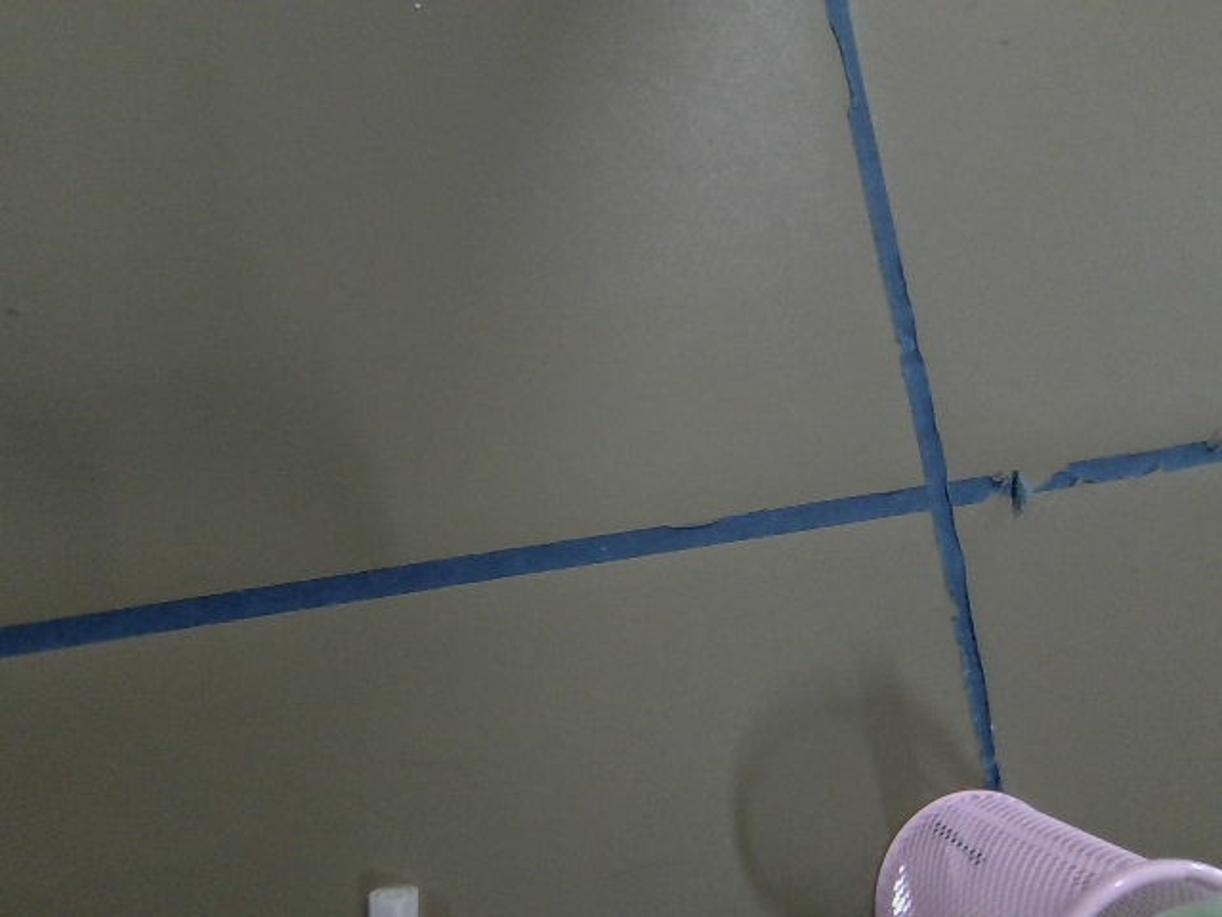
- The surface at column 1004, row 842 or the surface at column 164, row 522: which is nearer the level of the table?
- The surface at column 164, row 522 is lower.
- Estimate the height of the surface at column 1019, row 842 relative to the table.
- It's 4.5 cm up.
